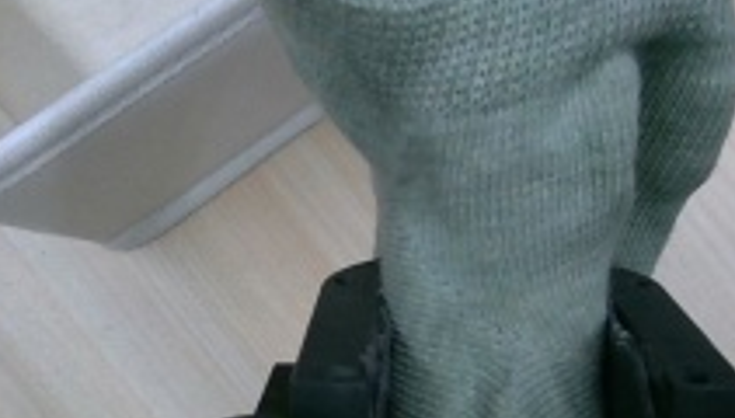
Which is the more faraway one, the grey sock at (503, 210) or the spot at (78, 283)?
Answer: The spot at (78, 283).
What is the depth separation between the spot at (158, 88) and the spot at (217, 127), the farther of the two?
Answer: 4.8 cm.
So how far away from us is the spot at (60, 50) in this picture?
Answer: 26.3 cm.
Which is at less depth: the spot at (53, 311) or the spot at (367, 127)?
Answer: The spot at (367, 127).
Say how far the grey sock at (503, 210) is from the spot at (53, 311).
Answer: 22.5 cm.
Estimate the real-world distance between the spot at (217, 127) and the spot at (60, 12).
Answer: 8.2 cm.
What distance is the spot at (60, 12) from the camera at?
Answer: 26.4 cm.
